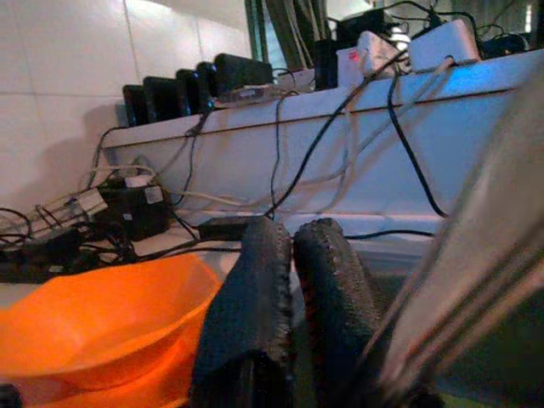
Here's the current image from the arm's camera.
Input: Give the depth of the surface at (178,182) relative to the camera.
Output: 76.3cm
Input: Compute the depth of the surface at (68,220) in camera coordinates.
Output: 77.3cm
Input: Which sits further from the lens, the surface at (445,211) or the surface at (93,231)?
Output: the surface at (93,231)
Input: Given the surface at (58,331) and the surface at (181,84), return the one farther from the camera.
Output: the surface at (181,84)
